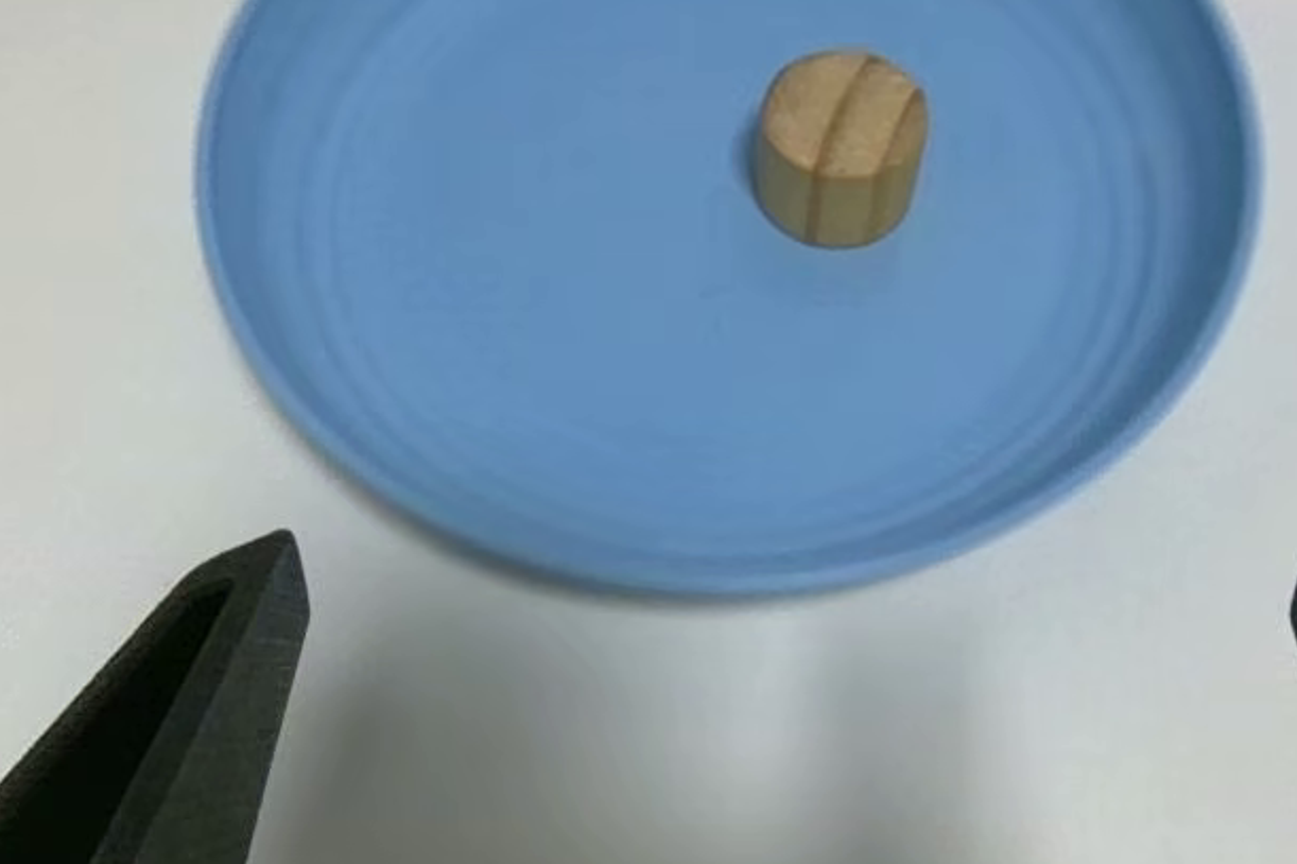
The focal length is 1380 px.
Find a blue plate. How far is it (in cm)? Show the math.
Location: (688, 406)
Edges: (204, 232), (1249, 232)
Span in pixels = 1249 − 204 = 1045 px
True span ≈ 19.2 cm
Distance from the camera = focal length × true span ÷ span in pixels = 1380 × 19.2 ÷ 1045 = 25.4 cm
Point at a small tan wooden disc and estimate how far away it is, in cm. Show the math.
Location: (839, 151)
Edges: (819, 245), (858, 52)
Span in pixels = √((858 − 819)² + (245 − 52)²) = 197 px
True span ≈ 3.7 cm
Distance from the camera = focal length × true span ÷ span in pixels = 1380 × 3.7 ÷ 197 = 25.9 cm
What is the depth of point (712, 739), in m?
0.24
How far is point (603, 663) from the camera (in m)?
0.25
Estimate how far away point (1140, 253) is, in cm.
26.6
